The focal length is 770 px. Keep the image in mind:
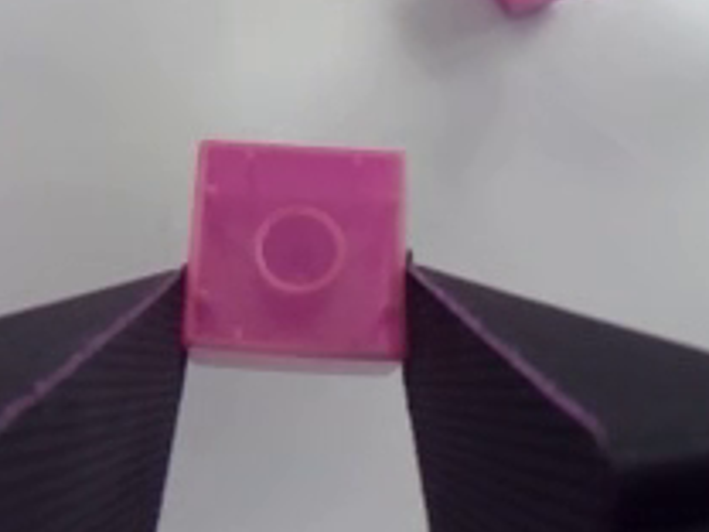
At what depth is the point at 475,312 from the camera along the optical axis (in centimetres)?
8.2

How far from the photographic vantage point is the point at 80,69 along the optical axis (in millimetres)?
220

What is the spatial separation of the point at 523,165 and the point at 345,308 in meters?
0.167

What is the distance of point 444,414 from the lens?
89 millimetres

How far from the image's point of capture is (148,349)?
8.5cm

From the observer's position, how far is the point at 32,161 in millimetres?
211

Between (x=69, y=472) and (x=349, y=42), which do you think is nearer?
(x=69, y=472)

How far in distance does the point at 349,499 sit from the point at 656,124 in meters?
0.176

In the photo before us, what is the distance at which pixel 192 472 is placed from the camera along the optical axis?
0.682 ft

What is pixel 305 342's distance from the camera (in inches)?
4.05

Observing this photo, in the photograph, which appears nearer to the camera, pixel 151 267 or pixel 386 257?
pixel 386 257

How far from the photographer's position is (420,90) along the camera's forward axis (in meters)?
0.251

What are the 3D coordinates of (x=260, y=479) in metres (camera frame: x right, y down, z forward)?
(-0.025, 0.061, 0.213)

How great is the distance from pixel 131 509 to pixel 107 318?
2.3 cm

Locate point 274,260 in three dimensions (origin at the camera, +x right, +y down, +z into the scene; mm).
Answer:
(-11, -1, 104)

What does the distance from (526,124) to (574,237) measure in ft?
0.139

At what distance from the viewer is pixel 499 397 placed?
7.1cm

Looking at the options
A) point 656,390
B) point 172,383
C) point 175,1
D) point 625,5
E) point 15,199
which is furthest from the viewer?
point 625,5

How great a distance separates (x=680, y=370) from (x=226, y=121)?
0.189m

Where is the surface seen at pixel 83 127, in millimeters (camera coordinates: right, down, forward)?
(-81, -39, 218)

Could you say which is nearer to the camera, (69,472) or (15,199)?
(69,472)

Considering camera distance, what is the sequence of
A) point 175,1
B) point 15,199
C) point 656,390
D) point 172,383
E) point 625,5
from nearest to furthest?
point 656,390, point 172,383, point 15,199, point 175,1, point 625,5

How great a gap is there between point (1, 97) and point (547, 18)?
0.640ft
